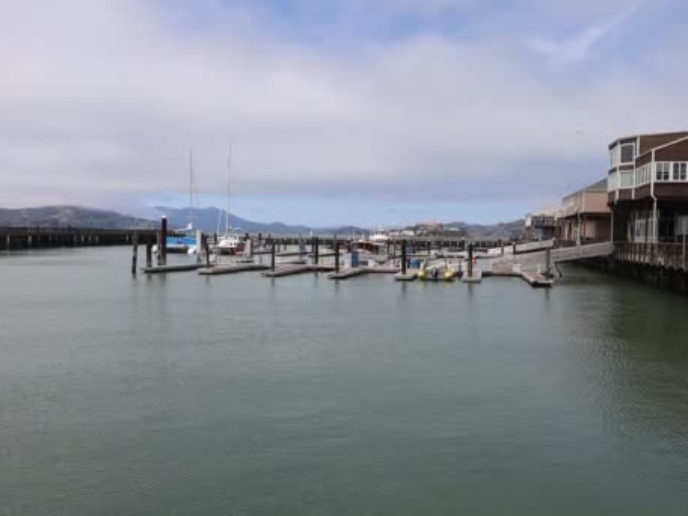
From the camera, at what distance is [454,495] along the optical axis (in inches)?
447

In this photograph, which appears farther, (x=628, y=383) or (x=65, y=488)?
(x=628, y=383)

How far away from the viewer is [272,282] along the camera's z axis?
5347 centimetres

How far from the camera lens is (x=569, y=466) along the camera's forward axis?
1254 centimetres

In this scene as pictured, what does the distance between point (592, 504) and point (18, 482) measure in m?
9.39

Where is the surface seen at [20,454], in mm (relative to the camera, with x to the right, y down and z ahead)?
(-6006, 3658, 13375)

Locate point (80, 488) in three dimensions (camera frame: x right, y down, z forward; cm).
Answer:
(-432, 378, 1179)

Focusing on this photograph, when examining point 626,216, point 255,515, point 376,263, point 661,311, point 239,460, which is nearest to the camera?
point 255,515

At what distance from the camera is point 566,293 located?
43806mm

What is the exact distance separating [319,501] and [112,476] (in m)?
3.75

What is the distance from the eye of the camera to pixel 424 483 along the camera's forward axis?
38.7 ft

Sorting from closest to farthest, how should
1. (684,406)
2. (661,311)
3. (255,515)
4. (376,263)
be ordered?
(255,515) → (684,406) → (661,311) → (376,263)

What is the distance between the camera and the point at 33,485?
11886mm

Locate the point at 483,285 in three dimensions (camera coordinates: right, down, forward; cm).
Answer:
(983, 197, 4944)

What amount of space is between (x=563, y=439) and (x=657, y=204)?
3754 centimetres

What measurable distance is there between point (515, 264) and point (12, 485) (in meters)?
55.0

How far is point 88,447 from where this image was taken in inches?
544

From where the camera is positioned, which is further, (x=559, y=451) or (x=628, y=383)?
(x=628, y=383)

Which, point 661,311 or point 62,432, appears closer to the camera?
point 62,432

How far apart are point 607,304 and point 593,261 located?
113 feet

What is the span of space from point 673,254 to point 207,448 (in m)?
32.4

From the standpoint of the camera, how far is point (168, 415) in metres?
16.0

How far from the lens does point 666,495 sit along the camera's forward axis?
11268 millimetres
